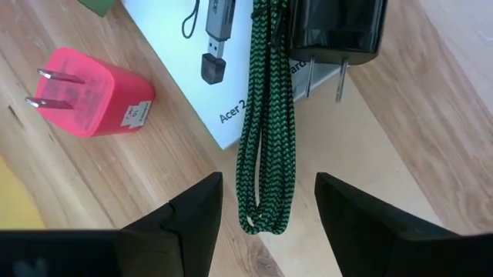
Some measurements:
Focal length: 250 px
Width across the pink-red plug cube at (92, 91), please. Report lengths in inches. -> It measures about 1.4 in.
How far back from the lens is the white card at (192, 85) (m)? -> Looks like 0.123 m.
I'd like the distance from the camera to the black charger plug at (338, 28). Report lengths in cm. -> Roughly 8.4 cm.
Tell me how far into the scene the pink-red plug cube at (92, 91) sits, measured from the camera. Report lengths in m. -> About 0.107 m.
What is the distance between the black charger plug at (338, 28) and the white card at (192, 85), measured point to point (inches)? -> roughly 2.8 in
